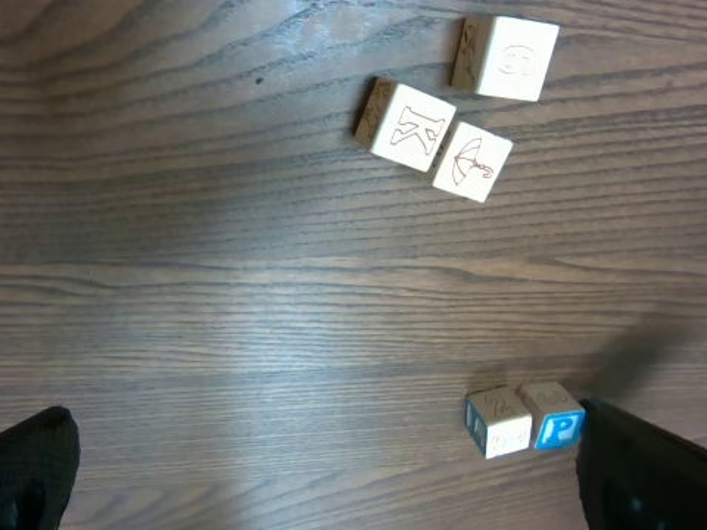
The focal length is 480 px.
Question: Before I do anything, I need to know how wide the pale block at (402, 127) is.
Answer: approximately 36 mm

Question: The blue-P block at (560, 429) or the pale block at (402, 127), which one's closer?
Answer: the pale block

